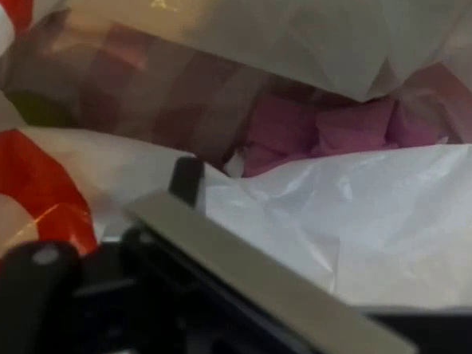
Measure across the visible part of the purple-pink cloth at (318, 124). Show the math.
Real size ≈ 8.4 cm
Edges: (247, 137), (404, 110)
Size in pixels = √((404 − 247)² + (137 − 110)²) = 159 px
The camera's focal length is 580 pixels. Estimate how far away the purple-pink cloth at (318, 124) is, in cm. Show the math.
Depth = focal length × real size / size in pixels = 580 × 8.4 / 159 = 30.6 cm
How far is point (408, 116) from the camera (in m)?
0.30
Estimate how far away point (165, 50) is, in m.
0.31
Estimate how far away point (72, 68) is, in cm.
31.9
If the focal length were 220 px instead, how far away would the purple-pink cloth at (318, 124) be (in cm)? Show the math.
Depth = focal length × real size / size in pixels = 220 × 8.4 / 159 = 11.6 cm
